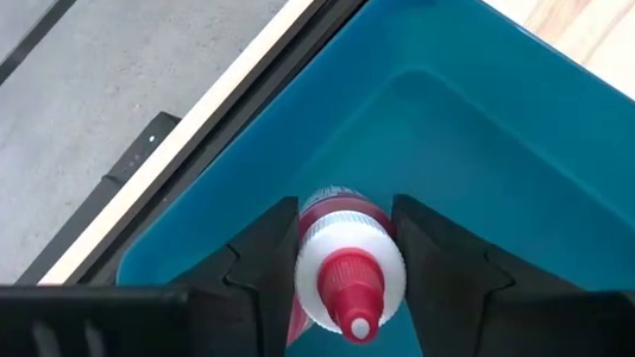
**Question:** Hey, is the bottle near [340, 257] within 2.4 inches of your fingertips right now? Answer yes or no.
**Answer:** yes

